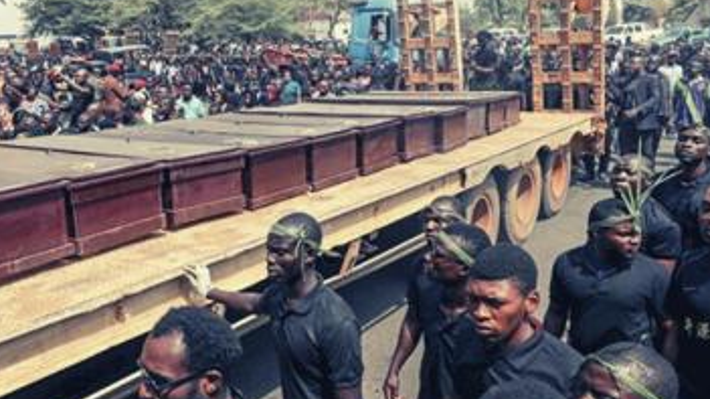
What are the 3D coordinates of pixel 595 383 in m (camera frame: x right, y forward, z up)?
(0.71, 2.30, -0.56)

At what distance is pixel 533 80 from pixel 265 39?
111ft

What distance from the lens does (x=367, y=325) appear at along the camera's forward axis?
22.8 ft

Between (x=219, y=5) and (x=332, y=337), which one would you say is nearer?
(x=332, y=337)

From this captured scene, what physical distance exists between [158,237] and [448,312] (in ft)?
6.96

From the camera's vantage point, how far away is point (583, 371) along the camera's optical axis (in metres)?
2.37

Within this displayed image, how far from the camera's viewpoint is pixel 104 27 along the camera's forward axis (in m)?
39.4

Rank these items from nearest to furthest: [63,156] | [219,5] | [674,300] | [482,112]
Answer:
[674,300] < [63,156] < [482,112] < [219,5]

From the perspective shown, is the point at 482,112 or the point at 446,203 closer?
the point at 446,203

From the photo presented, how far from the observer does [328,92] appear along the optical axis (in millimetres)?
17799

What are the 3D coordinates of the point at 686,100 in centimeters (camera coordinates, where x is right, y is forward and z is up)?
(543, 1293, 165)

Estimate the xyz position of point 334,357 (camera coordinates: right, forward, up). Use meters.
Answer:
(-0.10, 3.00, -0.65)

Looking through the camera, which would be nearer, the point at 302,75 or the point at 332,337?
the point at 332,337

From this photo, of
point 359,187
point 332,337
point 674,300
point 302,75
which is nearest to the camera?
point 332,337

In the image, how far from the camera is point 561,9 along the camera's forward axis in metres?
11.5

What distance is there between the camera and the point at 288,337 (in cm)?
310

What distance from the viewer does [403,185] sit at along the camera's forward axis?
6463 mm

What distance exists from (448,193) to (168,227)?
10.7 feet

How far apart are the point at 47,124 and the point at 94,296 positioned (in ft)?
23.8

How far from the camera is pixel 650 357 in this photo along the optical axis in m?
2.34

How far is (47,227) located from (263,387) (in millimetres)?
2358

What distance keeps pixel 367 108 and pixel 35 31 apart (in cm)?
3839

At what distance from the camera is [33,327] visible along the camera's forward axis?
124 inches
